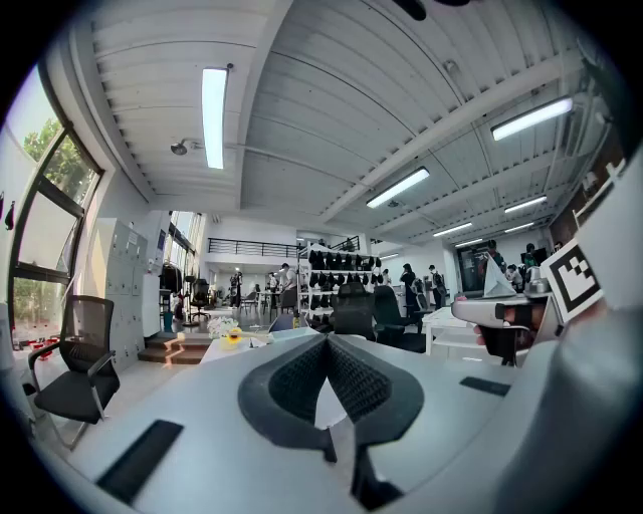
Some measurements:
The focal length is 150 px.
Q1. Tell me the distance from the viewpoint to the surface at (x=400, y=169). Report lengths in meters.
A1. I'd say 2.114 m.

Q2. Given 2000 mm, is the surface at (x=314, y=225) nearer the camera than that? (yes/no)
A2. No

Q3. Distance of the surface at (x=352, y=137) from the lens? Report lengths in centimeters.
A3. The depth is 158.3 cm.

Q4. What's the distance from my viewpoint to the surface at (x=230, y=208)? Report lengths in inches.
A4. About 105.0 in from the camera.

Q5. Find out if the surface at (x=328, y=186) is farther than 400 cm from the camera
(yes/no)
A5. No

